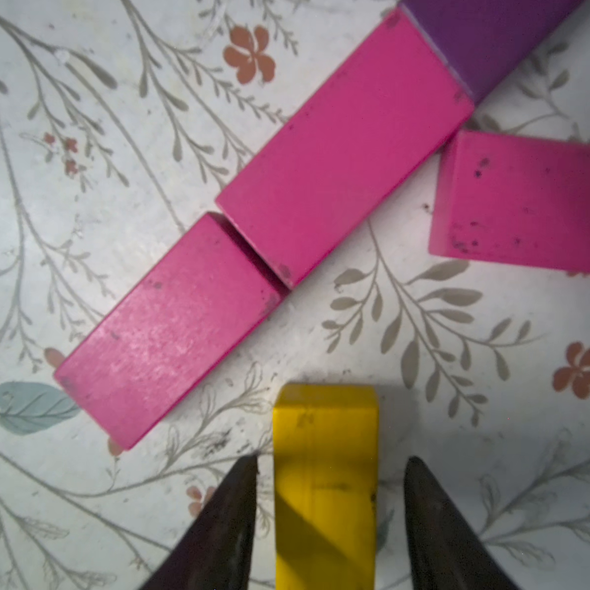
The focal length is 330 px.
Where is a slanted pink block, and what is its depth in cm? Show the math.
Position in the image: (210, 291)
Endpoints: (86, 410), (251, 250)
Size in pixels = √((251 - 86)² + (410 - 250)²) = 230 px
Real size ≈ 6.1 cm
Depth = focal length × real size / size in pixels = 330 × 6.1 / 230 = 8.8 cm
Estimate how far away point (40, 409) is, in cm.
10.7
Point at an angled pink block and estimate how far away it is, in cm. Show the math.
Position in the image: (392, 105)
Endpoints: (250, 244), (437, 57)
Size in pixels = √((437 - 250)² + (244 - 57)²) = 264 px
Real size ≈ 6.0 cm
Depth = focal length × real size / size in pixels = 330 × 6.0 / 264 = 7.5 cm
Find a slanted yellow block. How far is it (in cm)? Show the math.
Position in the image: (323, 417)
Endpoints: (274, 486), (376, 486)
Size in pixels = 376 - 274 = 102 px
Real size ≈ 2.7 cm
Depth = focal length × real size / size in pixels = 330 × 2.7 / 102 = 8.7 cm
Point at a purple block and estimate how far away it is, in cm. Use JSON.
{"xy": [481, 30], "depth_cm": 7.7}
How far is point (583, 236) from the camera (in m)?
0.082
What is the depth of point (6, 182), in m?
0.098
